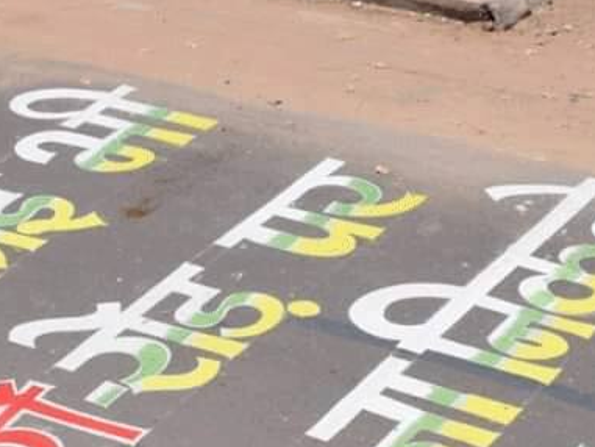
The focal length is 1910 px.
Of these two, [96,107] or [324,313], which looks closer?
[324,313]

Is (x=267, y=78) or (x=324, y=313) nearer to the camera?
(x=324, y=313)

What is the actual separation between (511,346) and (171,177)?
2983 millimetres

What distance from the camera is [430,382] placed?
10.5 metres

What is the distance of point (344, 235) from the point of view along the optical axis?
12076 mm

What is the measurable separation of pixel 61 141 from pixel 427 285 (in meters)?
3.17

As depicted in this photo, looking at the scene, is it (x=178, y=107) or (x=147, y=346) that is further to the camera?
(x=178, y=107)

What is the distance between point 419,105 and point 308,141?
1.10 m

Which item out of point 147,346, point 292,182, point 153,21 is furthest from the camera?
point 153,21

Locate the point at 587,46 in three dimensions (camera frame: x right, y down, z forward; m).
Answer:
(2.30, -1.40, 15.34)

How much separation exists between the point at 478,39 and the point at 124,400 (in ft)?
20.3

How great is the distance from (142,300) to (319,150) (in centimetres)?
247

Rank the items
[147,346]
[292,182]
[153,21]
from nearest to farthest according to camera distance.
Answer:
[147,346] < [292,182] < [153,21]

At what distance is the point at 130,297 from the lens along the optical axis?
37.0 ft

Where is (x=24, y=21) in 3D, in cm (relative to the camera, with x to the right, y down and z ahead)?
(-223, -165, 1552)

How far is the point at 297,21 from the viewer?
15733 millimetres

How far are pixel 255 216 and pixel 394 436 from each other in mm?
2702

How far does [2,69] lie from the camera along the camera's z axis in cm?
1452

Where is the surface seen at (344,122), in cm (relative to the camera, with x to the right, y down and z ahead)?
(33, -72, 1372)

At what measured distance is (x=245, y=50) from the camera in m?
15.0

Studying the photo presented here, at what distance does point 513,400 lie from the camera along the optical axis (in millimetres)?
10336

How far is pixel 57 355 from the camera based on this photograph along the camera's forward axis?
10634mm

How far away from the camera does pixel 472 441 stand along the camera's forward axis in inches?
392
